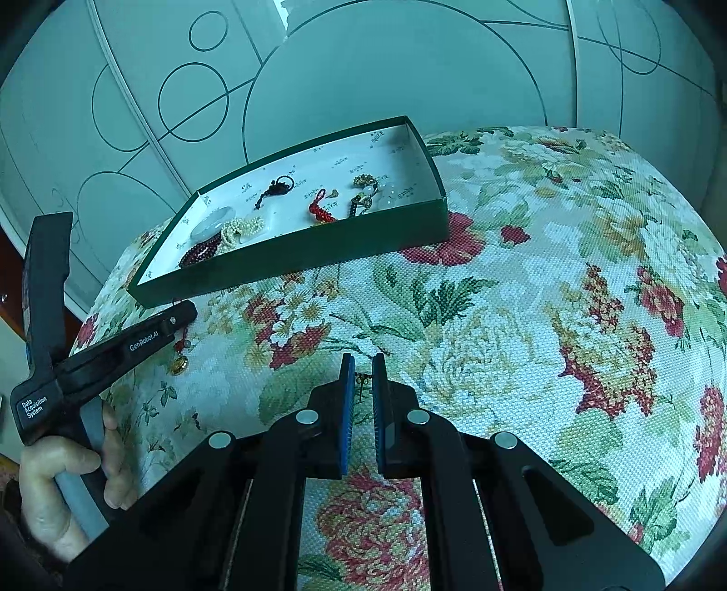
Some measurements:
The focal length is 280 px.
the point at (488, 286) z distance from camera = 15 centimetres
3D dist the point at (154, 358) to the point at (341, 399) = 22 centimetres
the point at (574, 441) camera range = 9 centimetres
the point at (410, 70) range from camera = 29 centimetres
